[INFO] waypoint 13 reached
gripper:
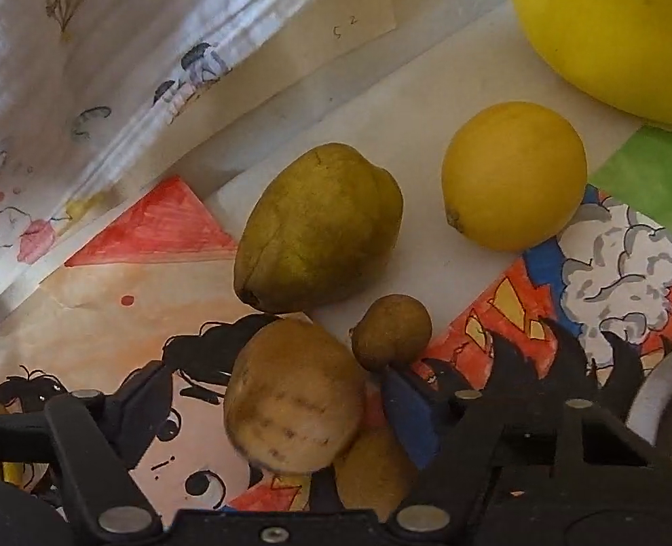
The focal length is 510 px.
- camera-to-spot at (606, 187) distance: 7.8 inches
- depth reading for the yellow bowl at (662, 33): 5.9 inches
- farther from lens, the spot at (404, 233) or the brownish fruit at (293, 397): The spot at (404, 233)
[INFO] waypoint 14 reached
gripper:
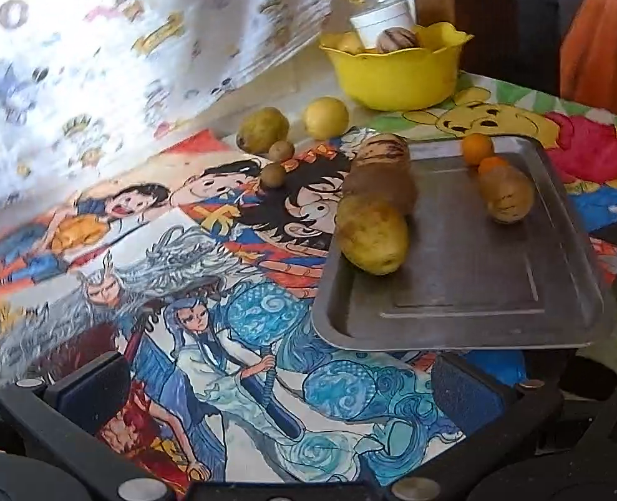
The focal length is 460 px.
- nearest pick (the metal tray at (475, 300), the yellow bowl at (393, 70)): The metal tray
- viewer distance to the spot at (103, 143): 19.4 inches
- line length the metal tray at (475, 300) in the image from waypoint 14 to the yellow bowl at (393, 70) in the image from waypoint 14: 13.8 inches
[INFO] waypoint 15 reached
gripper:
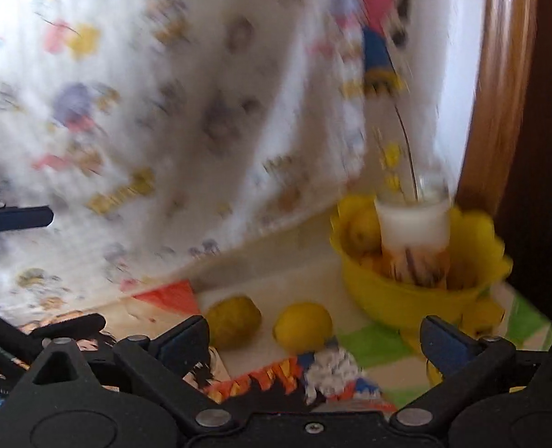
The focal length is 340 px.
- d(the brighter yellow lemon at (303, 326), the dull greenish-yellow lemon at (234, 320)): 2.7 inches
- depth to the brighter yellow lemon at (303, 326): 13.0 inches
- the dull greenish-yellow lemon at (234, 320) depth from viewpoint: 13.2 inches
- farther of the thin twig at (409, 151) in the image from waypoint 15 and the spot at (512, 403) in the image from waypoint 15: The thin twig at (409, 151) in the image from waypoint 15
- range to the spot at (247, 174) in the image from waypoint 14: 20.9 inches
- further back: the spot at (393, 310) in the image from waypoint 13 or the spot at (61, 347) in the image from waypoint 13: The spot at (61, 347) in the image from waypoint 13
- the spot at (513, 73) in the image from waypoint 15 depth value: 12.3 inches
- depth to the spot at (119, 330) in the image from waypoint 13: 8.8 inches
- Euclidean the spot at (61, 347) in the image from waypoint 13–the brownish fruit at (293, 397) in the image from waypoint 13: 5.9 inches
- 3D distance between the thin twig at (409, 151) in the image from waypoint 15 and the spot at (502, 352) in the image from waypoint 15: 13.4 inches
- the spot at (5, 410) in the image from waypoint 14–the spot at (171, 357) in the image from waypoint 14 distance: 9.3 inches
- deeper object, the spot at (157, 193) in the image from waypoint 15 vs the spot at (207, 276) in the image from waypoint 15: The spot at (207, 276) in the image from waypoint 15
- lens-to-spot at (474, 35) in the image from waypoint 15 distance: 13.9 inches
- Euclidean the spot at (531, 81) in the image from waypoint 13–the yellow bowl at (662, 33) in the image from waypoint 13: 4.0 inches
